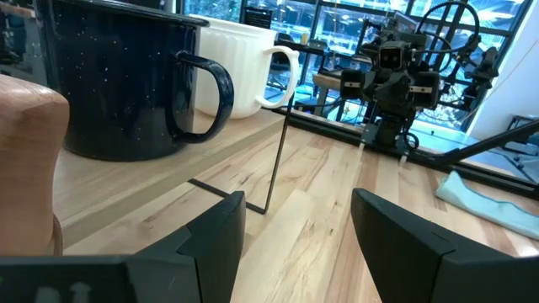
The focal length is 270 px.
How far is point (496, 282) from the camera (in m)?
0.045
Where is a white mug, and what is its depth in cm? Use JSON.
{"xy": [237, 45], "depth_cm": 24.6}
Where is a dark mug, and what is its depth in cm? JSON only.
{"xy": [120, 47], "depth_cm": 14.0}
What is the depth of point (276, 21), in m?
4.060
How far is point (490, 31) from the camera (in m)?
3.624
